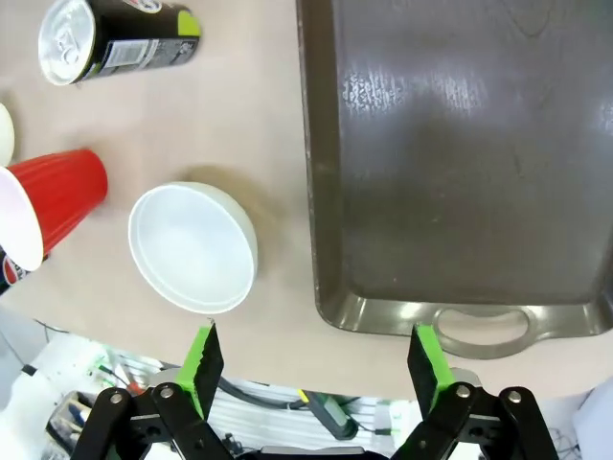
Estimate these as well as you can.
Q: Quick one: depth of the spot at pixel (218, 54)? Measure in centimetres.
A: 22.8 cm.
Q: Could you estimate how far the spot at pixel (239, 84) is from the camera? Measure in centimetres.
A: 23.6 cm.
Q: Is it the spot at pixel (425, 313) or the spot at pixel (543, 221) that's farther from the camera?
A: The spot at pixel (425, 313).
